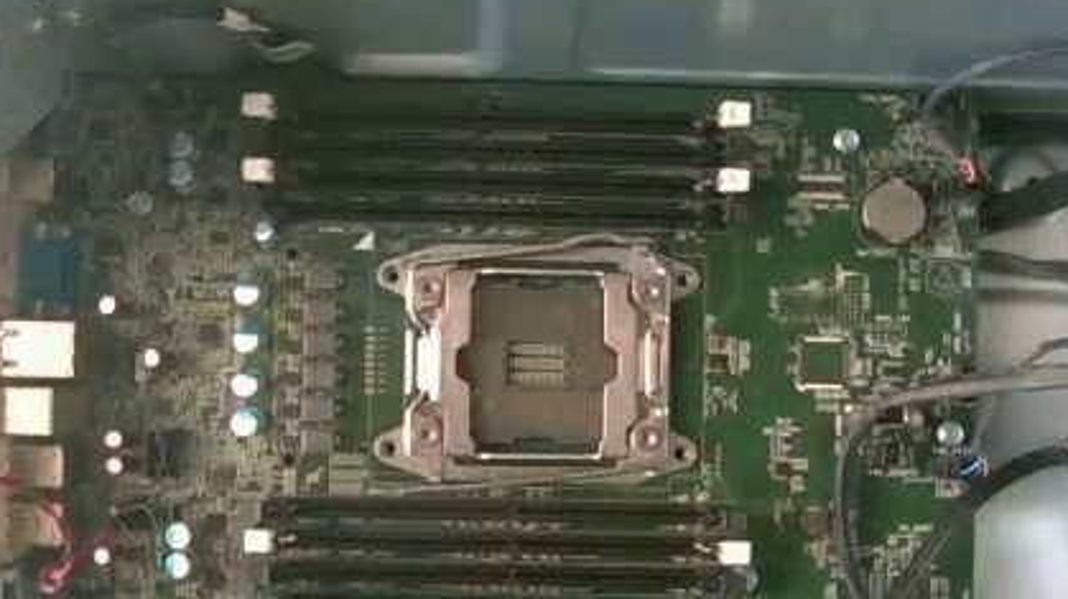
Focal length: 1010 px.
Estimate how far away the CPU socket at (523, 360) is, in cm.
32.3
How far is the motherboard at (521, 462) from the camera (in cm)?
32.7
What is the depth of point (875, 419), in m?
0.310
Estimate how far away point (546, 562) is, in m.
0.322
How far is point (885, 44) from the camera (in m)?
0.291
